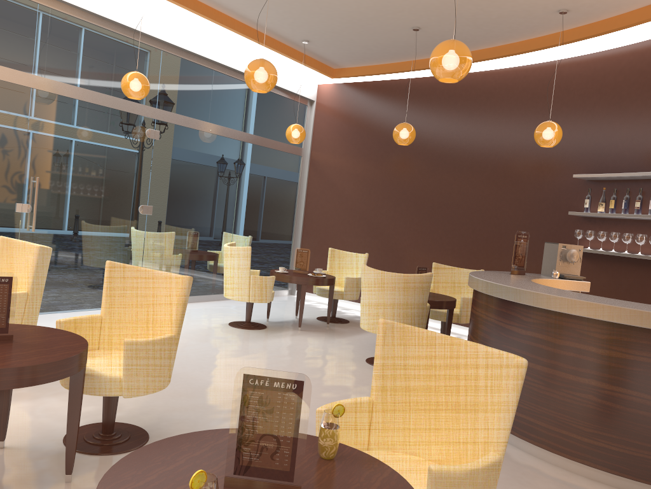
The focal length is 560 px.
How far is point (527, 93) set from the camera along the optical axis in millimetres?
7631

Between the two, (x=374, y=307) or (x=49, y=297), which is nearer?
(x=374, y=307)

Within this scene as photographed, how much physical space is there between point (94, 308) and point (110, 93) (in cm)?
265

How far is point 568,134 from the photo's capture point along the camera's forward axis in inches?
280

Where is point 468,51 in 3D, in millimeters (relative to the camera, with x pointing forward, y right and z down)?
(3903, 993, -1331)

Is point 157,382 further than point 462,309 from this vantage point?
No

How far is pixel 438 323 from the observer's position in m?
8.60

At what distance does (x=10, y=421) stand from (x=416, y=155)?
6830 millimetres

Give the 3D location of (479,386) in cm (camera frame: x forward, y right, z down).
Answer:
(227, 62, 57)

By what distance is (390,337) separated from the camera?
2.48 meters

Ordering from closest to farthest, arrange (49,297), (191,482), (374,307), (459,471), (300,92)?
(191,482), (459,471), (374,307), (49,297), (300,92)

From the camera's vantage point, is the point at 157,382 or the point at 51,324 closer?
the point at 157,382

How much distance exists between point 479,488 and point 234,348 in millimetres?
4239

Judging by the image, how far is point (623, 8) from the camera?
6.02 metres

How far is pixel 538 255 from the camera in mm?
7363

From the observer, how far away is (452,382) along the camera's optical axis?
2377 mm

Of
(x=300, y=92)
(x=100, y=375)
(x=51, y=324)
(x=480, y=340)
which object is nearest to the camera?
(x=100, y=375)

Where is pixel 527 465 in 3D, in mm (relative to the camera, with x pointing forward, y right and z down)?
(3626, 1302, 1417)

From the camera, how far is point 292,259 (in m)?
10.1

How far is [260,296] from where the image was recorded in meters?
6.76

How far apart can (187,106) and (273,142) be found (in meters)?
1.87

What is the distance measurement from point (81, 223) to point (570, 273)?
5492mm

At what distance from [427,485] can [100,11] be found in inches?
258
